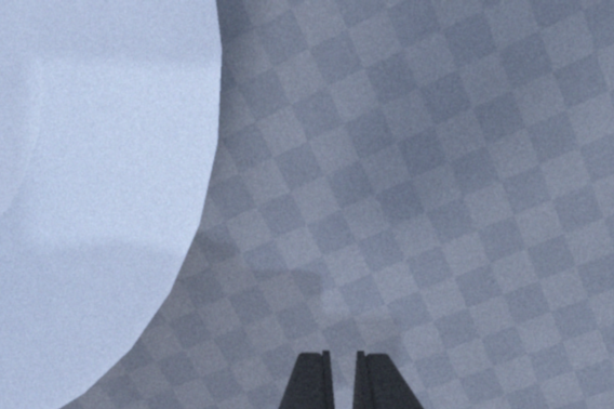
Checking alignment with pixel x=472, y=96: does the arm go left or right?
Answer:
Right
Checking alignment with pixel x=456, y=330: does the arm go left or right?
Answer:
Right
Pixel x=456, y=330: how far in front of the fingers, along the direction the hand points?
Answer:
2.9 cm
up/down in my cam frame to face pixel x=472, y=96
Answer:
Up
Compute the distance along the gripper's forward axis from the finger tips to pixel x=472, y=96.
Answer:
3.5 cm
